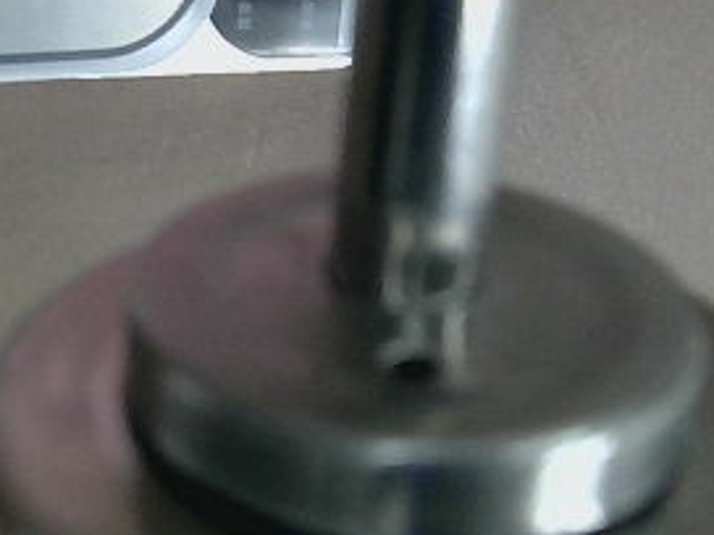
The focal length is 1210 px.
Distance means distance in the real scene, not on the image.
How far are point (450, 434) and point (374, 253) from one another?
0.062 ft

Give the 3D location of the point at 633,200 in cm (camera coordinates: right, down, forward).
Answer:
(7.5, -1.8, 34.9)

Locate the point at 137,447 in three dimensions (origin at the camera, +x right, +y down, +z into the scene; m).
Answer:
(-0.021, 0.018, 0.117)

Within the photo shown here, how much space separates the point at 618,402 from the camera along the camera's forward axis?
119 millimetres

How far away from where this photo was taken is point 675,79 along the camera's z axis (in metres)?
0.341

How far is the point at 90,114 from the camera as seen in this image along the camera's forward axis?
10.46 inches

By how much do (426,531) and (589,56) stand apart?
0.237 m

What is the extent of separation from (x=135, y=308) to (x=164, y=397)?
14mm

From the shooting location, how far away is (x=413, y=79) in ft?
0.345

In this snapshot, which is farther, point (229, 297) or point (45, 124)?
point (45, 124)

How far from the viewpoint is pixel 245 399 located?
4.28 inches

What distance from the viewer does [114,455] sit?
4.67 inches

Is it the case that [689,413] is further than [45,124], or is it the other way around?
[45,124]

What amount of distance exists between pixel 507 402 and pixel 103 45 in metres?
0.138

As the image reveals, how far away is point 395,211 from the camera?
113mm

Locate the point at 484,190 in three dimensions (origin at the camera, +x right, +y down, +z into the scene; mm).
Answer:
(12, -7, 115)

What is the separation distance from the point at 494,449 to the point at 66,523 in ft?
0.132

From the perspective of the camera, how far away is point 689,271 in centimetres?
36.8

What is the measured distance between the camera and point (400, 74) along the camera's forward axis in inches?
4.15
